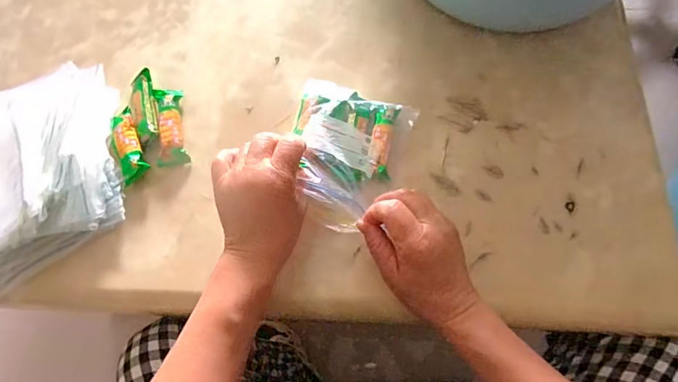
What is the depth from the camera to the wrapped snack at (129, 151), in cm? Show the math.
Opposite edges: (115, 114), (137, 178)
True span across the line of sight: about 7.1 cm
Apparent span = sqrt((137 - 115)^2 + (178 - 114)^2) = 68 px
Focal length: about 420 px
Distance = focal length * true span / apparent span = 420 * 7.1 / 68 = 43.9 cm
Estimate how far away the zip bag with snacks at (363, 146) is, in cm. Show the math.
Opposite edges: (363, 97), (321, 224)
True span across the line of sight: about 13.2 cm
Apparent span = sqrt((363 - 321)^2 + (224 - 97)^2) = 134 px
Distance = focal length * true span / apparent span = 420 * 13.2 / 134 = 41.4 cm
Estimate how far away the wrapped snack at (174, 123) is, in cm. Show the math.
Opposite edges: (168, 89), (173, 166)
True span across the line of sight: about 8.2 cm
Apparent span = sqrt((173 - 168)^2 + (166 - 89)^2) = 77 px
Distance = focal length * true span / apparent span = 420 * 8.2 / 77 = 44.7 cm
